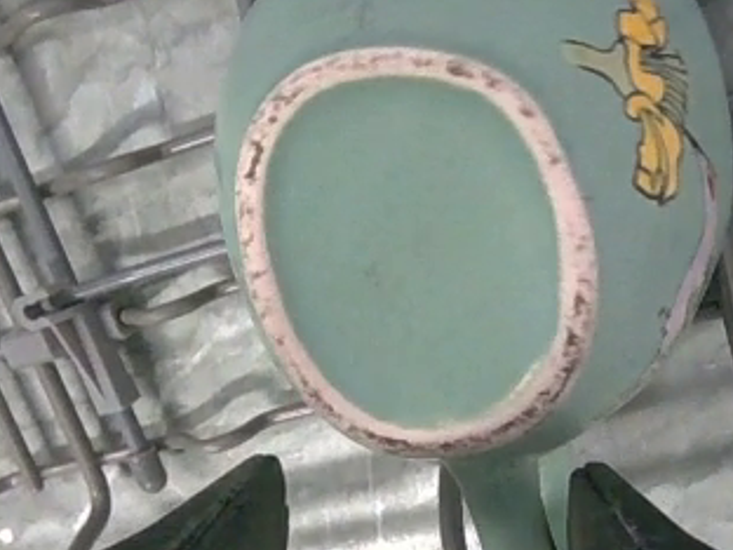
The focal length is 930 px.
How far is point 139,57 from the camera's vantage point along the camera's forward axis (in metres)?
0.189

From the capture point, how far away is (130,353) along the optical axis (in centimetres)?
20.7

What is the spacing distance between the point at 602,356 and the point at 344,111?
0.126 feet

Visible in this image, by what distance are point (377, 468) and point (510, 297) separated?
109 millimetres

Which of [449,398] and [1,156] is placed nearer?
[449,398]

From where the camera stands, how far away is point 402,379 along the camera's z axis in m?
0.103

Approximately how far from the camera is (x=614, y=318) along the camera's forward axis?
99mm

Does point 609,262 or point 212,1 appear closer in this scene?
point 609,262

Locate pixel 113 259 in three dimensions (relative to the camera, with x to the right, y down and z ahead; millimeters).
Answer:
(-53, -3, 202)

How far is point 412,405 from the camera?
0.104 metres

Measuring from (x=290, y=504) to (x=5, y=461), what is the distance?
0.121 metres

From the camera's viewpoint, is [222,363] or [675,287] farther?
[222,363]

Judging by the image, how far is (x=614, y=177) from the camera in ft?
0.314

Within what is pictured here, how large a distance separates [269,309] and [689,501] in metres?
0.117

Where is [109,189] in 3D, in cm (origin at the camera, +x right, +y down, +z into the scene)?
(-5.2, -1.7, 19.8)

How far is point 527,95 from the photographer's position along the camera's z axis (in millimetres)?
92

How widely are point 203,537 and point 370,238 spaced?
0.131 ft

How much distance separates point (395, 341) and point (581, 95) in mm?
33

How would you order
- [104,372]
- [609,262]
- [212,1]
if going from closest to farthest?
[609,262] < [212,1] < [104,372]

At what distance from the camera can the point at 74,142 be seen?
19.7 centimetres

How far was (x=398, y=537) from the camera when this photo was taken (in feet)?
0.661

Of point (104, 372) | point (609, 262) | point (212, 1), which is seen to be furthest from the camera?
point (104, 372)

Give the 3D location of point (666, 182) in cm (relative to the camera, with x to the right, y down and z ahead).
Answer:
(3.3, -1.0, 10.1)
